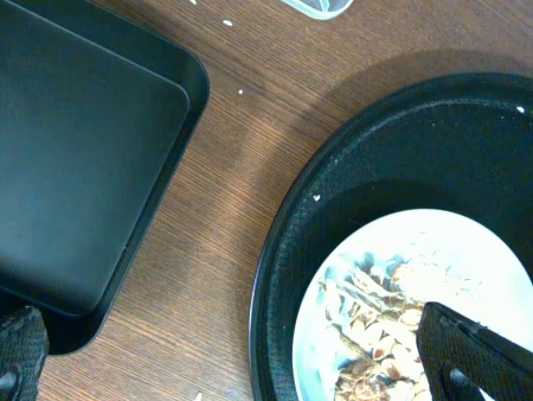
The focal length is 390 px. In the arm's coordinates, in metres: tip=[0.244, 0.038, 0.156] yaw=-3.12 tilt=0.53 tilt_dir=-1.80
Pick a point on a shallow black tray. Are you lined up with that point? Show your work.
Shallow black tray: pixel (30, 103)
Where the gripper would land: (197, 253)
Error right in the picture ≈ -0.109 m
Error up in the picture ≈ 0.095 m
Picture right, in the arm's axes = (cos(yaw), sin(yaw)) = (cos(-3.12), sin(-3.12)) = (-1.000, -0.022)
Picture up, in the arm's axes = (-sin(yaw), cos(yaw)) = (0.022, -1.000)
Move = error right × picture right + error up × picture up = -0.109 × (-1.000, -0.022) + 0.095 × (0.022, -1.000) = (0.111, -0.093) m
Goal = tip + move = (0.244, 0.038) + (0.111, -0.093) = (0.355, -0.055) m
Length of the move = √(0.111² + (-0.093)²) = 0.145 m
Lined up (within 0.02 m)? 0.145 ≥ 0.02, so no
